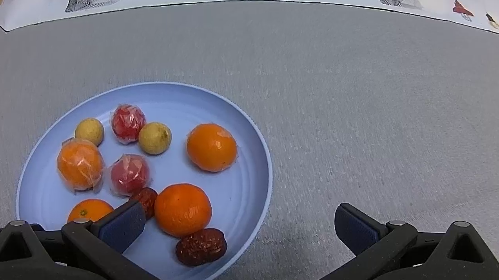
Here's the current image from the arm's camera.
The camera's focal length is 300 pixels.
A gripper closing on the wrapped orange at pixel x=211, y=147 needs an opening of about 4 cm.
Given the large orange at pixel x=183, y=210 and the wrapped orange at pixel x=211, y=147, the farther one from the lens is the wrapped orange.
